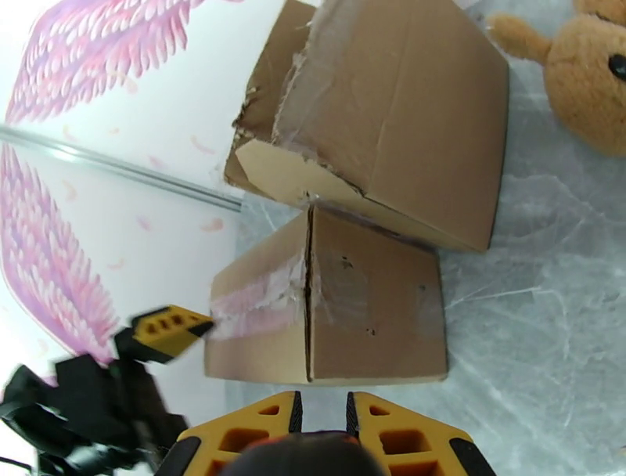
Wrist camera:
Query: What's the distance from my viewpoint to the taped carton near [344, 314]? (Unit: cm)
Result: Somewhere near 23.2 centimeters.
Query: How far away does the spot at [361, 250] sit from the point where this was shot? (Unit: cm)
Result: Somewhere near 26.1 centimeters.
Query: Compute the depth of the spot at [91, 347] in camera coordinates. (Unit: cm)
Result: 61.1 centimeters from the camera.
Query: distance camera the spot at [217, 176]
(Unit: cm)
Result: Close to 84.3 centimeters.
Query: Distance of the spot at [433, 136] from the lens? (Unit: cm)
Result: Maybe 22.2 centimeters.
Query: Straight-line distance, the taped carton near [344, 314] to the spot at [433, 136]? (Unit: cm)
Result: Roughly 14.3 centimeters in a straight line.
